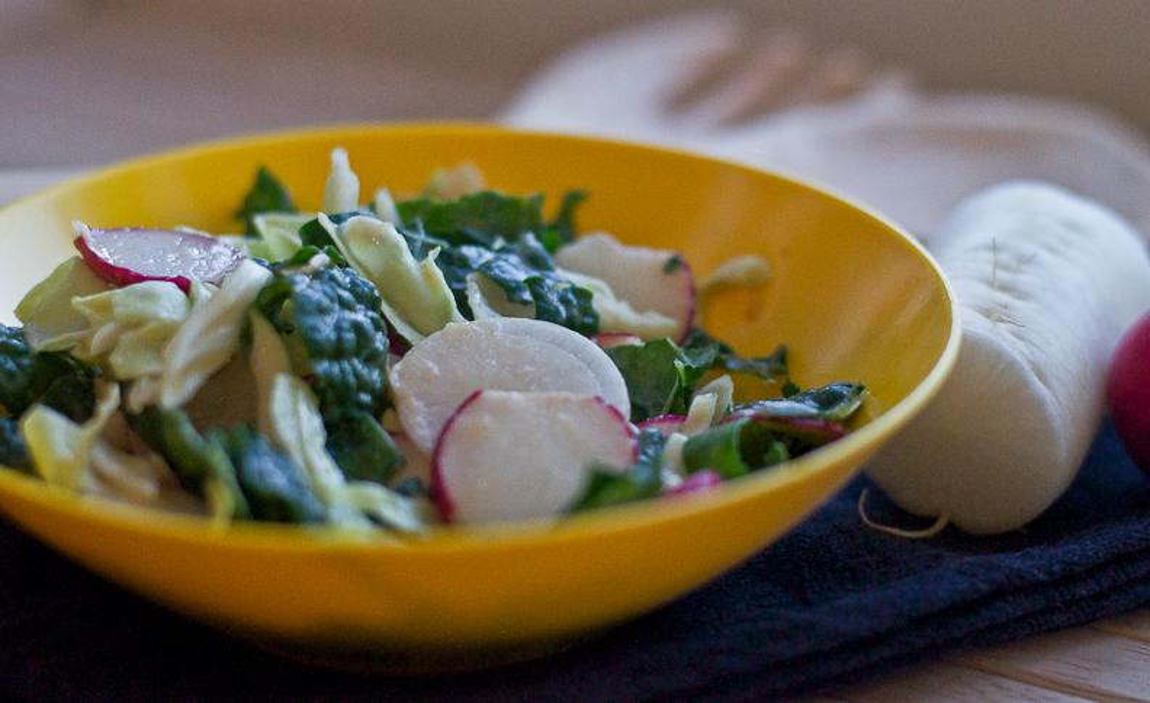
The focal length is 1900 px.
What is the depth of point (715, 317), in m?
0.425
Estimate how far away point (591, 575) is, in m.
0.288
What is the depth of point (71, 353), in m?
0.347
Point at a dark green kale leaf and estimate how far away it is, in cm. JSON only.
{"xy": [522, 281], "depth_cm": 38.0}
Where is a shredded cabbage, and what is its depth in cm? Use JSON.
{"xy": [209, 334], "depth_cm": 33.2}
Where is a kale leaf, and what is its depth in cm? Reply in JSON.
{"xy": [333, 336], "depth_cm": 33.3}
